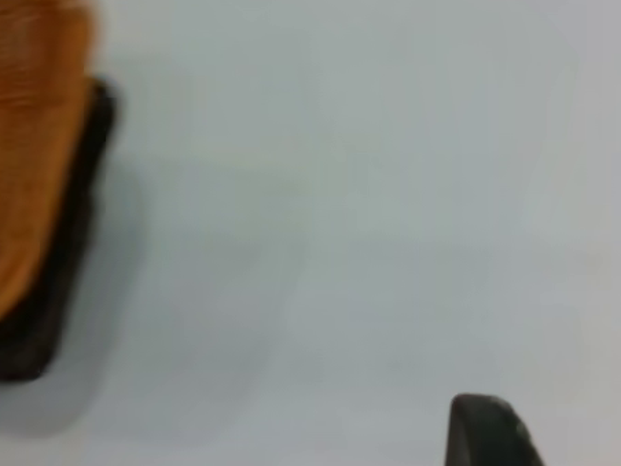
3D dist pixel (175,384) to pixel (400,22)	10.7 in
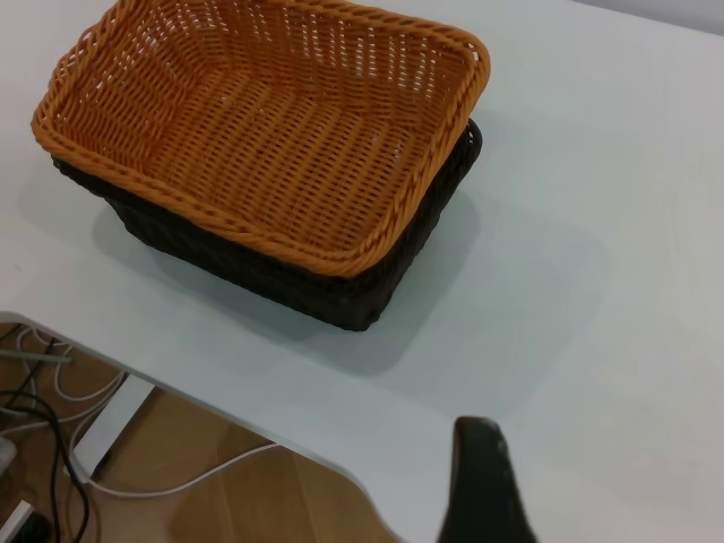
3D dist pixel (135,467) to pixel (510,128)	41.7 in
